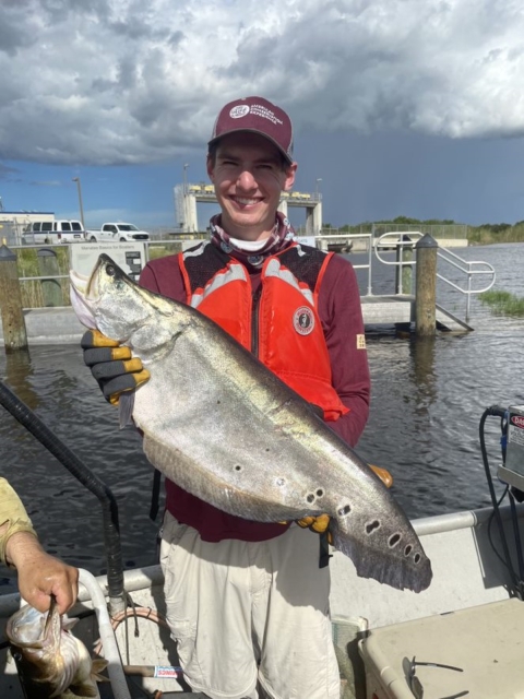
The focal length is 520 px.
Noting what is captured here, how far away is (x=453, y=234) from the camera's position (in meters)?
79.8

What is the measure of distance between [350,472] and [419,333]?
47.2 feet

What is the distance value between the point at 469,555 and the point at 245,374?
2.95m

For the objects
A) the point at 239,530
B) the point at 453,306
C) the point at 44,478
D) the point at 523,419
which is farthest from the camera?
the point at 453,306

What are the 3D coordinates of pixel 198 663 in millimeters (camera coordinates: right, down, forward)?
(-343, 1688, 2814)

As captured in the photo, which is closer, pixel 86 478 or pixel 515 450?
pixel 86 478

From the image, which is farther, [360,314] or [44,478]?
[44,478]

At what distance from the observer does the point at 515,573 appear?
406cm

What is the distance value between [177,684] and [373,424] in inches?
276

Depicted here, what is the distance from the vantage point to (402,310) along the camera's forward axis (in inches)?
647

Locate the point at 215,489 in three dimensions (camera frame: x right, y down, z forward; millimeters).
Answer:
(-206, 621, 2318)

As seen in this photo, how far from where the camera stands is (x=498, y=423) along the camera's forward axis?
992 centimetres

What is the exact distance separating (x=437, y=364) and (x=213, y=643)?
11.9m

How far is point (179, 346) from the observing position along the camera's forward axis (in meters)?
2.37

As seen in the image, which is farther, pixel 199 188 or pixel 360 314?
pixel 199 188

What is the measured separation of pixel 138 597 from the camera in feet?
12.0

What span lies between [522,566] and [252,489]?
110 inches

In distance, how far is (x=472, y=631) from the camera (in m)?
3.26

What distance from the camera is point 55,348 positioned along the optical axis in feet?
50.2

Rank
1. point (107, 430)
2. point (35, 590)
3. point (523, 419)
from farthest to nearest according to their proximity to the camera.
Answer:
point (107, 430) > point (523, 419) > point (35, 590)

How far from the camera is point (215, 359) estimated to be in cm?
238

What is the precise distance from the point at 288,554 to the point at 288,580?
13 cm

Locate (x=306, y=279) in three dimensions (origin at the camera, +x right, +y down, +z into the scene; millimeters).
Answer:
(233, -371, 2754)
